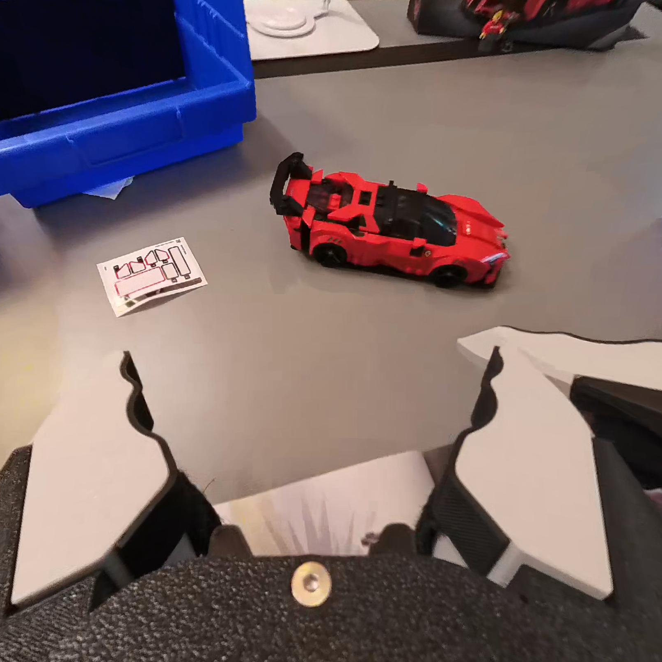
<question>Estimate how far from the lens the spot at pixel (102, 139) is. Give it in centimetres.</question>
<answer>around 23.2 cm</answer>
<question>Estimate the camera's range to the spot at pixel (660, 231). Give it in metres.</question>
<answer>around 0.314 m</answer>
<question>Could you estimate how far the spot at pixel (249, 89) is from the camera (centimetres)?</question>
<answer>around 26.7 cm</answer>
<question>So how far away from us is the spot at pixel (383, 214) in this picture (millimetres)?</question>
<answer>around 239 mm</answer>
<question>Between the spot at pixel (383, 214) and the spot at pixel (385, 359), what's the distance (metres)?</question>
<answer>around 0.101 m</answer>
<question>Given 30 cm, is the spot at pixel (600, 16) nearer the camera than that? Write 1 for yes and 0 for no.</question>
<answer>0</answer>
